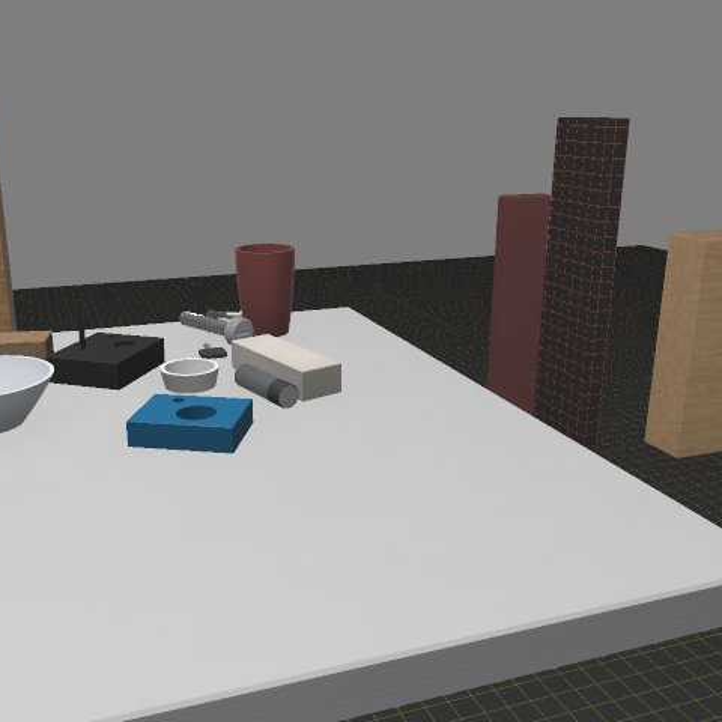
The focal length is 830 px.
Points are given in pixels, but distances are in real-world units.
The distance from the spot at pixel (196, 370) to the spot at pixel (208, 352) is 7 cm.
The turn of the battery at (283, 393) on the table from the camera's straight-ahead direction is 39 degrees.
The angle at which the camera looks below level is 17 degrees.
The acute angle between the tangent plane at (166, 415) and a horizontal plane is 1 degree.
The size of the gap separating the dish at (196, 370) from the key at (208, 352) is 5 cm.
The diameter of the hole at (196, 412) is 3 cm.
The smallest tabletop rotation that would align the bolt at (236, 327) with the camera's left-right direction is 39 degrees.
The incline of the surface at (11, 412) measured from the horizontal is 54 degrees.
